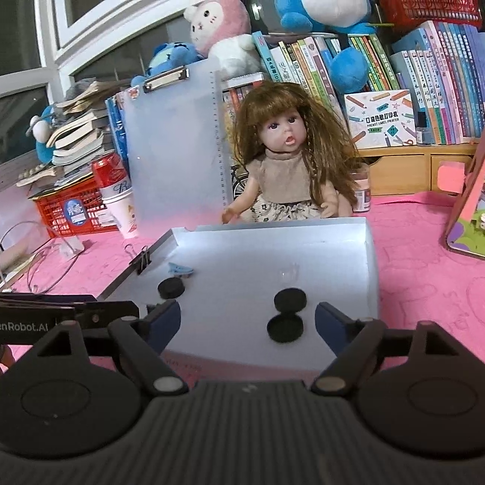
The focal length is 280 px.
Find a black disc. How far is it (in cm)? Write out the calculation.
Position in the image: (285, 327)
Opposite edges: (266, 328), (303, 328)
Span in pixels = 303 - 266 = 37 px
Real span: about 3.4 cm
Distance = focal length * real span / span in pixels = 280 * 3.4 / 37 = 25.7 cm
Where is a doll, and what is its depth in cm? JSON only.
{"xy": [298, 155], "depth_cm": 39.5}
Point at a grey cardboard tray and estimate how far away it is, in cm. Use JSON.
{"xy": [240, 263], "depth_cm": 36.3}
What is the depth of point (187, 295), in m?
0.328
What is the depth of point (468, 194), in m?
0.244
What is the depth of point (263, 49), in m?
0.426
